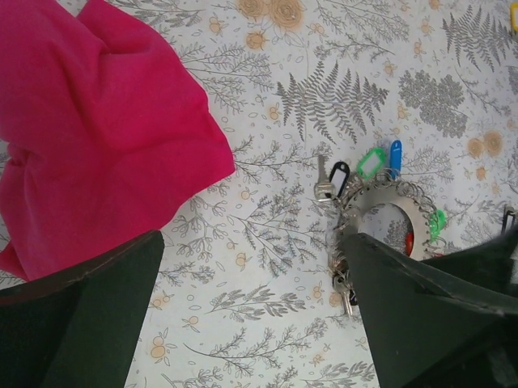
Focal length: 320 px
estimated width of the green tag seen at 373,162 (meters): 0.025
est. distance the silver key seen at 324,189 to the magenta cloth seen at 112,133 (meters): 0.229
